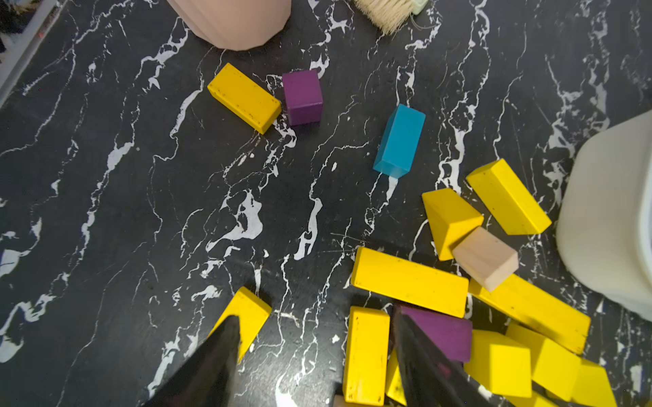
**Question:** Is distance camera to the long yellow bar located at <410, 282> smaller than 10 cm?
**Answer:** No.

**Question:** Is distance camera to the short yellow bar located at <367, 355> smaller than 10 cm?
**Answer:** No.

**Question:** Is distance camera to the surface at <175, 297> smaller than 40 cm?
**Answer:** Yes.

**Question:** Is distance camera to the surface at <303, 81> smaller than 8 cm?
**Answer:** No.

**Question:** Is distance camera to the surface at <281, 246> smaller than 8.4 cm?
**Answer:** No.

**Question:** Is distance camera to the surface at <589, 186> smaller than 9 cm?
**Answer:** No.

